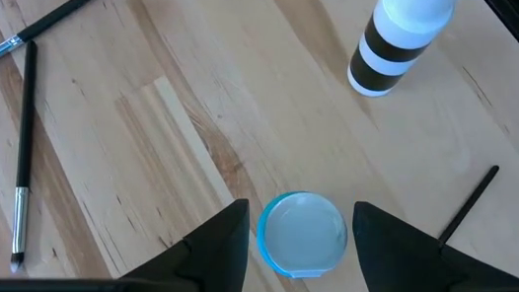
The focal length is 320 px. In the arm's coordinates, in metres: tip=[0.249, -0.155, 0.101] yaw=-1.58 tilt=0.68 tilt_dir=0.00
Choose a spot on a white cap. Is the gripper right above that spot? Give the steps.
White cap: pixel (300, 235)
Going straight down, the gripper lands at: (304, 221)
Gap right in the picture ≈ -0.002 m
Gap up in the picture ≈ -0.005 m
Picture right, in the arm's axes = (cos(yaw), sin(yaw)) = (cos(-1.58), sin(-1.58)) = (-0.009, -1.000)
Picture up, in the arm's axes = (-sin(yaw), cos(yaw)) = (1.000, -0.009)
Move = gap right × picture right + gap up × picture up = -0.002 × (-0.009, -1.000) + (-0.005) × (1.000, -0.009) = (-0.005, 0.002) m
Target = tip + move = (0.249, -0.155) + (-0.005, 0.002) = (0.244, -0.153) m
Distance to move = √((-0.005)² + 0.002²) = 0.005 m
Lined up (within 0.02 m)? 0.005 < 0.02, so yes
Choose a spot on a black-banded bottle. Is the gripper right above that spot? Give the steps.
Black-banded bottle: pixel (397, 39)
Going straight down, the gripper lands at: (304, 221)
Gap right in the picture ≈ 0.049 m
Gap up in the picture ≈ 0.089 m
Picture right, in the arm's axes = (cos(yaw), sin(yaw)) = (cos(-1.58), sin(-1.58)) = (-0.009, -1.000)
Picture up, in the arm's axes = (-sin(yaw), cos(yaw)) = (1.000, -0.009)
Move = gap right × picture right + gap up × picture up = 0.049 × (-0.009, -1.000) + 0.089 × (1.000, -0.009) = (0.089, -0.050) m
Target = tip + move = (0.249, -0.155) + (0.089, -0.050) = (0.338, -0.205) m
Distance to move = √(0.089² + (-0.050)²) = 0.102 m
Lined up (within 0.02 m)? 0.102 ≥ 0.02, so no
